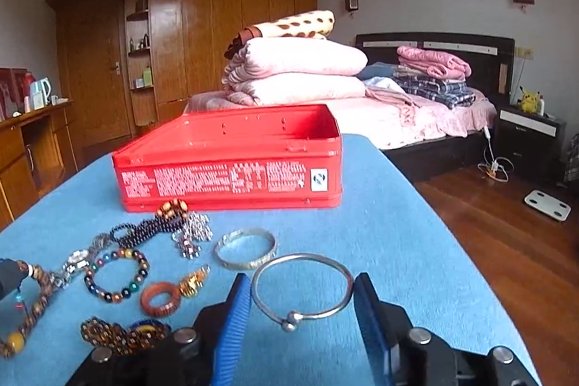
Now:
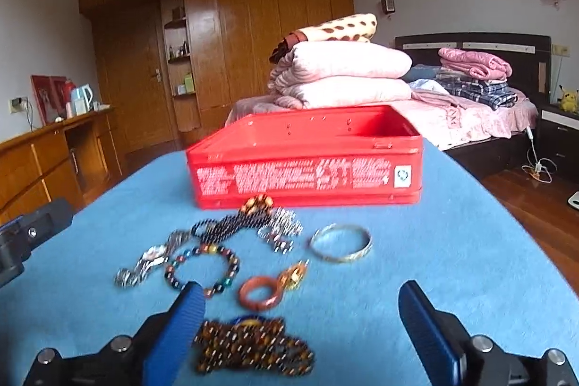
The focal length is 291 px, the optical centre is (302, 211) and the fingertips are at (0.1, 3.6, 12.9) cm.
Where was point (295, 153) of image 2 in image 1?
[210, 157]
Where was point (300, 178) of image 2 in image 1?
[215, 182]
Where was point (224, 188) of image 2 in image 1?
[146, 191]
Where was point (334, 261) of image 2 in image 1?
[235, 267]
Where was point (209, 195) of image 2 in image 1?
[133, 198]
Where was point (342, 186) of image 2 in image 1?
[257, 190]
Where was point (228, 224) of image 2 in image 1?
[145, 228]
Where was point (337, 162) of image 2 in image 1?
[251, 166]
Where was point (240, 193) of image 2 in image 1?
[161, 196]
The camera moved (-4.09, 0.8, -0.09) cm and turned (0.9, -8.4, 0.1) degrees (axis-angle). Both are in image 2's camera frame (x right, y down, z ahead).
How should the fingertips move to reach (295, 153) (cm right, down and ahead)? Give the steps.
Same point in image 1: (210, 157)
Lens distortion: too large to triangulate
Depth by eye ≈ 26.8 cm
Right of the camera = (x − centre x) × depth / focal length = (295 − 302) × 26.8 / 291 = -0.6 cm
Down from the camera = (y − centre y) × depth / focal length = (153 − 211) × 26.8 / 291 = -5.3 cm
Offset = (right, down, depth) − fingertips = (-0.6, -5.3, 26.8) − (0.1, 3.6, 12.9) = (-0.7, -8.9, 13.9) cm
Between the fingers? no
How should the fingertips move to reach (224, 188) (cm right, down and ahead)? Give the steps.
Same point in image 1: (146, 191)
Lens distortion: too large to triangulate
Depth by eye ≈ 29.6 cm
Right of the camera ≈ -8.2 cm
Down from the camera ≈ -2.4 cm
Offset = (right, down, depth) − fingertips = (-8.2, -2.4, 29.6) − (0.1, 3.6, 12.9) = (-8.3, -6.0, 16.7) cm
Between the fingers? no
